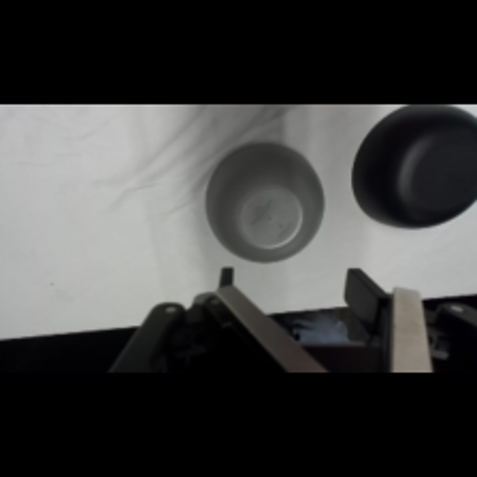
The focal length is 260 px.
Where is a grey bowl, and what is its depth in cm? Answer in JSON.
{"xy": [265, 203], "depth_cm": 32.3}
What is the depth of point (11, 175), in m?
0.363
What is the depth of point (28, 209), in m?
0.381
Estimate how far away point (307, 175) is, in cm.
34.4
